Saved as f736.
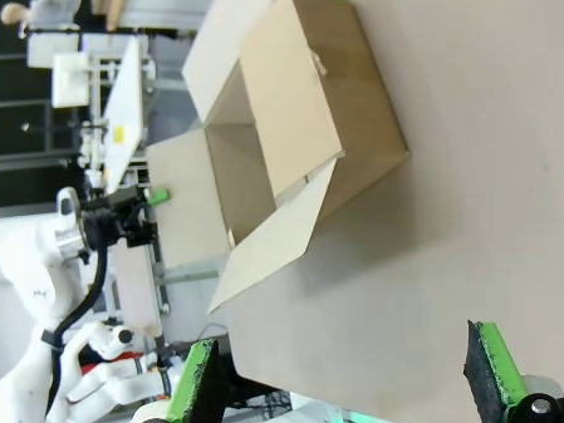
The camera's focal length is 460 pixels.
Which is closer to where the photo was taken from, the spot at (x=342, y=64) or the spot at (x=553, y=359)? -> spot at (x=553, y=359)
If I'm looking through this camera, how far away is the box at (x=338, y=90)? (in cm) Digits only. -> 49.9
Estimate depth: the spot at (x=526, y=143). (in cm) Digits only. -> 39.1
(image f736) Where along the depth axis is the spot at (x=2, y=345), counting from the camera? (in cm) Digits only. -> 440.4
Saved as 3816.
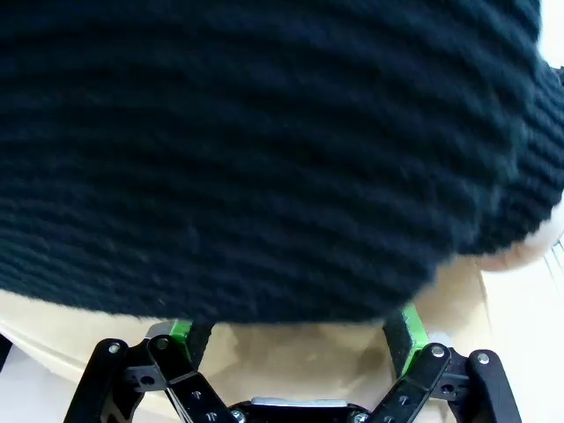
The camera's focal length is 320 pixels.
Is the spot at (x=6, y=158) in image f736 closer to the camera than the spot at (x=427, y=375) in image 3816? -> No.
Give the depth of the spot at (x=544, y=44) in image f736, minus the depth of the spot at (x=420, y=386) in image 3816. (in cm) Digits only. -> 27.2
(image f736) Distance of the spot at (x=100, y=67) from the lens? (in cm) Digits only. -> 344.4
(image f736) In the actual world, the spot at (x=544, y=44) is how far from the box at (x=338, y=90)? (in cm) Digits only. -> 22.8
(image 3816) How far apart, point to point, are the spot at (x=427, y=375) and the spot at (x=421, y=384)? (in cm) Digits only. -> 0.4
